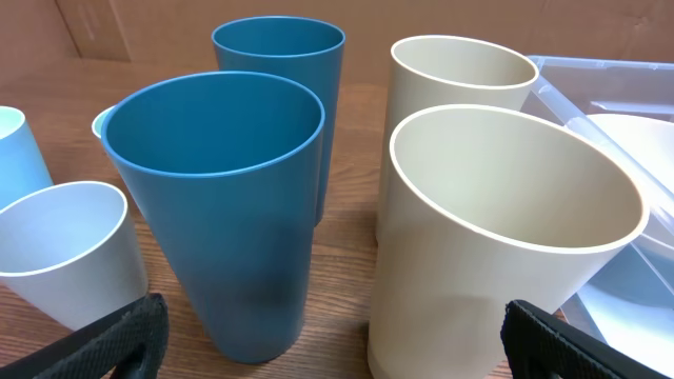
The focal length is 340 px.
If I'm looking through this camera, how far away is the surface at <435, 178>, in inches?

7 in

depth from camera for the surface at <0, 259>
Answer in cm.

20 cm

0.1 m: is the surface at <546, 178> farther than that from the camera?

Yes

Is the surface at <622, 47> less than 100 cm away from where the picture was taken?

Yes

